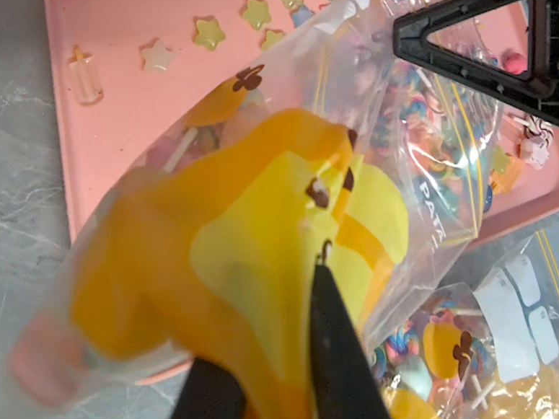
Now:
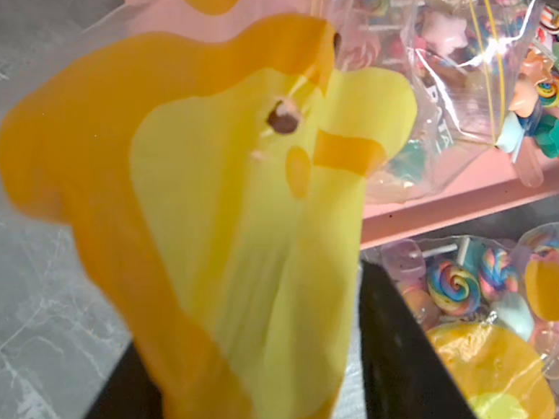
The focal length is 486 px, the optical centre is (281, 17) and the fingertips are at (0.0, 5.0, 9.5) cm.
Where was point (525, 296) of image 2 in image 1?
[424, 357]
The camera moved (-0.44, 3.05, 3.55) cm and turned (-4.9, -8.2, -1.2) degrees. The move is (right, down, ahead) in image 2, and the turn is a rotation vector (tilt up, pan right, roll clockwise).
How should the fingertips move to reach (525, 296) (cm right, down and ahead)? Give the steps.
Match in image 1: (424, 357)
Lens distortion: small
Without the rotation = (424, 357) rotated by (4.9, 8.2, 1.2) degrees = (486, 317)
Parallax in x = 486 - 525 = -39 px
Pixels from centre = 486 - 281 = 205 px
Depth = (focal length · move right - pixels from centre · move ahead) / parallax = (486 · (-0.44) - 205 · 3.55) / (-39) = (-213.84 - 727.75) / (-39) = -941.59 / (-39) = 24.1 cm
Right of the camera ≈ 12.1 cm
Down from the camera ≈ 12.9 cm
From the fingertips = (right, down, depth) - fingertips = (12.1, 12.9, 24.1) - (0.0, 5.0, 9.5) = (12.1, 7.9, 14.6) cm
Between the fingers? no
